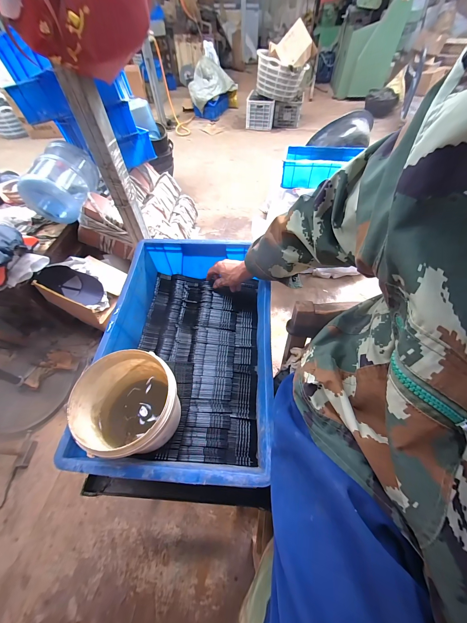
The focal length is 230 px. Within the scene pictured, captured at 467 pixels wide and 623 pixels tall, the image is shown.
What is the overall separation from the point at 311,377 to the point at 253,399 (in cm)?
26.7

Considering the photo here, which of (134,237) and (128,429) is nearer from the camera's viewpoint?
(128,429)

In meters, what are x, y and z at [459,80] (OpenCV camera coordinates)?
(0.128, -0.131, 0.132)

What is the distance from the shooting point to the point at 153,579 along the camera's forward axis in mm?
807

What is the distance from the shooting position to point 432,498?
16.2cm

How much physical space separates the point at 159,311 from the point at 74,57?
29.93 inches

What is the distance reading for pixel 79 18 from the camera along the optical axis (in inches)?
23.46

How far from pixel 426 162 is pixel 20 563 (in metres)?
1.514

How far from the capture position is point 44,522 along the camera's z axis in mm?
901

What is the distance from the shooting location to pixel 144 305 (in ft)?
2.020

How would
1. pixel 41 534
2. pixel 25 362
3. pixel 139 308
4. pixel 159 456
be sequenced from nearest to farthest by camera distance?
pixel 159 456, pixel 139 308, pixel 41 534, pixel 25 362

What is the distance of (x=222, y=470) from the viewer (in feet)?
1.144

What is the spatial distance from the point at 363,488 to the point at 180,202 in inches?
78.94

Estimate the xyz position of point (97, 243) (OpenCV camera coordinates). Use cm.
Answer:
(-88.8, -44.2, 147.0)

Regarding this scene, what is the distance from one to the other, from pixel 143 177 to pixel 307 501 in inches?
75.78

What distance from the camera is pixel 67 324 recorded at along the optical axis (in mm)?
1325

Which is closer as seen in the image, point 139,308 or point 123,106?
point 139,308

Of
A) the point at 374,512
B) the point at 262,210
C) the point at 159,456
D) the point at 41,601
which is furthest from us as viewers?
the point at 262,210

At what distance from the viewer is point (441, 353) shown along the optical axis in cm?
14.7

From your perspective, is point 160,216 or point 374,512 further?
point 160,216

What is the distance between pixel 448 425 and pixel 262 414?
286 millimetres

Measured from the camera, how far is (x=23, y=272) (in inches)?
42.78

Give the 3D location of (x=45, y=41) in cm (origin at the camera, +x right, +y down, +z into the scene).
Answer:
(-50.1, -71.6, 60.0)
